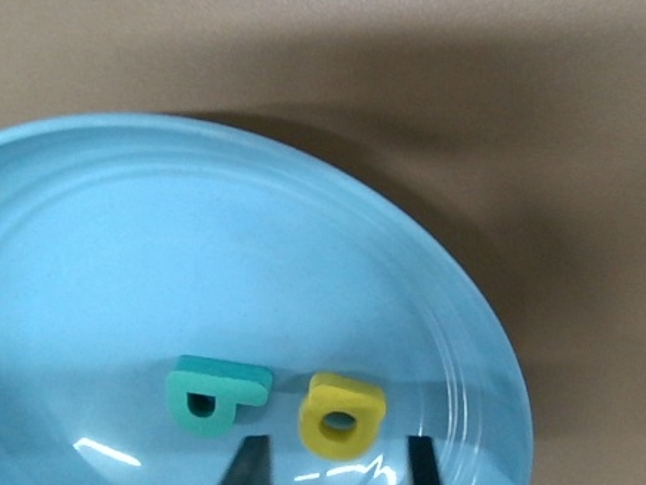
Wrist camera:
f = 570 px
the blue plate at <27, 260> range from camera: 17.5 centimetres.
depth of the surface at <429, 462>: 14.0 centimetres.
camera-to-surface at <597, 278> distance: 15.7 centimetres.
the surface at <12, 478> or the surface at <318, 117> farther away: The surface at <12, 478>.
est. distance the blue plate at <27, 260> to the surface at <495, 139>: 13.8 centimetres.
